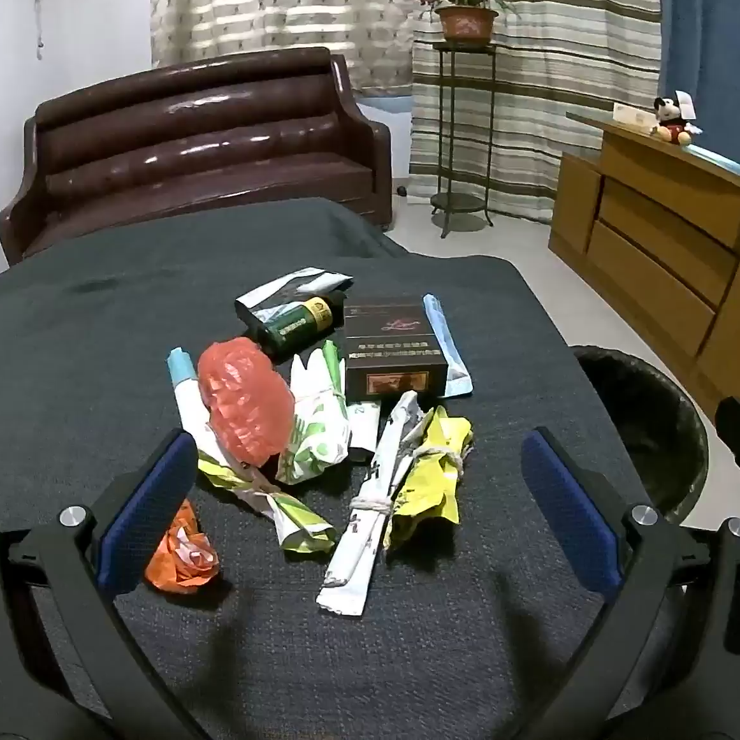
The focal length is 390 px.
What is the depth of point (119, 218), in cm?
134.7
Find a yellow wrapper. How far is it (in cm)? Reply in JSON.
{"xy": [433, 466], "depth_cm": 15.6}
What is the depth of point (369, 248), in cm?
45.8
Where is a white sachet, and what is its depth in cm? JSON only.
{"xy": [366, 530], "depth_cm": 14.0}
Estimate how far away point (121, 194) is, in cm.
159.1
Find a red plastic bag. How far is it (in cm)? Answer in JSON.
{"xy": [245, 403], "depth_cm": 14.5}
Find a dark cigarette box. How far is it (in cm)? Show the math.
Location: (395, 352)
Endpoints: (342, 350), (440, 345)
Size in the image = √((440 - 342)² + (350 - 345)²) = 98 px
Physical size ≈ 5.1 cm
Distance from the camera = focal length · physical size / size in the image = 390 · 5.1 / 98 = 20.3 cm
